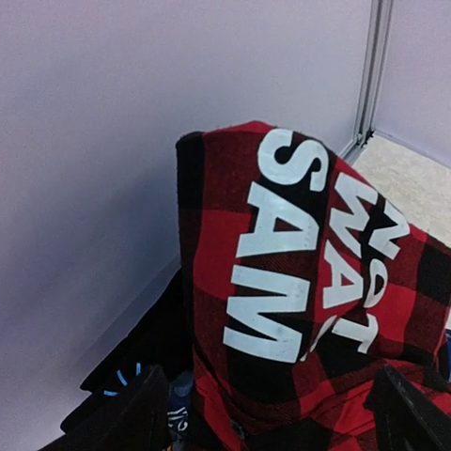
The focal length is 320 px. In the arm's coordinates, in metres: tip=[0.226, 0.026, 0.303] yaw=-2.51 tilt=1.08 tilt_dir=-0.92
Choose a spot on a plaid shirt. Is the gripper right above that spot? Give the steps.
Plaid shirt: at (315, 288)
Going straight down, the gripper lands at: (272, 396)
Error right in the image: about 0.019 m
Error up in the image: about 0.044 m
Image right, in the arm's axes = (cos(yaw), sin(yaw)) = (cos(-2.51), sin(-2.51)) = (-0.807, -0.590)
Image up, in the arm's axes = (-sin(yaw), cos(yaw)) = (0.590, -0.807)
Move = error right * image right + error up * image up = 0.019 * (-0.807, -0.590) + 0.044 * (0.590, -0.807) = (0.011, -0.047) m
Target = tip + move = (0.226, 0.026) + (0.011, -0.047) = (0.237, -0.021) m
Length of the move = sqrt(0.011^2 + (-0.047)^2) = 0.048 m
Lined up (within 0.02 m)? 0.048 >= 0.02, so no
